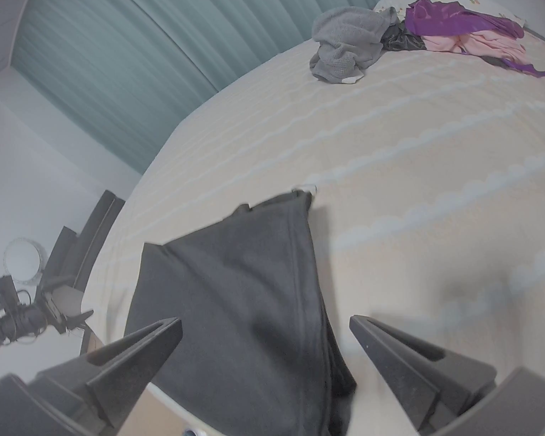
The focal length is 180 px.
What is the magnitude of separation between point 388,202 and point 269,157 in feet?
0.591

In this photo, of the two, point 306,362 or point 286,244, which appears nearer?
point 306,362

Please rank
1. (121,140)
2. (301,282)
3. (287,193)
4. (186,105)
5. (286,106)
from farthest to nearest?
(121,140) → (186,105) → (286,106) → (287,193) → (301,282)

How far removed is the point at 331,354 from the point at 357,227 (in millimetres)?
98

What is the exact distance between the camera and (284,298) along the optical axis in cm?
13.5

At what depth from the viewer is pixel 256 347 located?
12.1 cm

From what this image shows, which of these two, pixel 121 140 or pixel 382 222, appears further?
pixel 121 140

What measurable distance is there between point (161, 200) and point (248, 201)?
1.105 feet

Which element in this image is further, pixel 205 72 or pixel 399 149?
pixel 205 72

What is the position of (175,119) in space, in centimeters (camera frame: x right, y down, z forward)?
(-94.5, -99.1, 157.3)

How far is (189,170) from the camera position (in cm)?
44.3

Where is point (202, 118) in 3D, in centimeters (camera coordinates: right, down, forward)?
(-32.3, -47.4, 78.4)

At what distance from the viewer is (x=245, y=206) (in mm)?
222

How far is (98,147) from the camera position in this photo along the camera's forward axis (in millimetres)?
1665

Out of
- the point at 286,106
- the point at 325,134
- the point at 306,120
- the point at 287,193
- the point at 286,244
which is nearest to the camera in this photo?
the point at 286,244

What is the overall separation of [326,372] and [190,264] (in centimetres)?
18.6

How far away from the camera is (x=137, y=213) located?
1.793 feet

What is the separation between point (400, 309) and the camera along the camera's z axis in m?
0.099

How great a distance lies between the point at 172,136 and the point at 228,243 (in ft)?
3.996

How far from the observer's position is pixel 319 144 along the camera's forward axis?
0.228 meters

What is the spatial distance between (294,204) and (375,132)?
0.135 metres

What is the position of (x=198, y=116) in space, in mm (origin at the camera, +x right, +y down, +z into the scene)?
(-411, -578, 926)

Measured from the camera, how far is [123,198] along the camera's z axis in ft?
6.331
